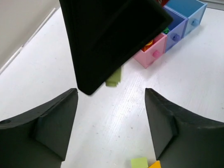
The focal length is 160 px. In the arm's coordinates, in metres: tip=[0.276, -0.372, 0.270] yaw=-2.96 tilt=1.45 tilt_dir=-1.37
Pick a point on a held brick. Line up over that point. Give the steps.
Held brick: pixel (114, 77)
Spot straight below the gripper: (110, 91)
Gap right in the picture ~ 0.010 m
Gap up in the picture ~ -0.003 m
Picture right, in the arm's axes = (cos(yaw), sin(yaw)) = (cos(-2.96), sin(-2.96)) = (-0.984, -0.181)
Picture up, in the arm's axes = (-sin(yaw), cos(yaw)) = (0.181, -0.984)
Move = gap right * picture right + gap up * picture up = 0.010 * (-0.984, -0.181) + (-0.003) * (0.181, -0.984) = (-0.010, 0.001) m
Target = tip + move = (0.276, -0.372) + (-0.010, 0.001) = (0.266, -0.371) m
Length of the move = sqrt((-0.010)**2 + 0.001**2) = 0.010 m
Lined up before the move (within 0.02 m)? 0.010 < 0.02, so yes
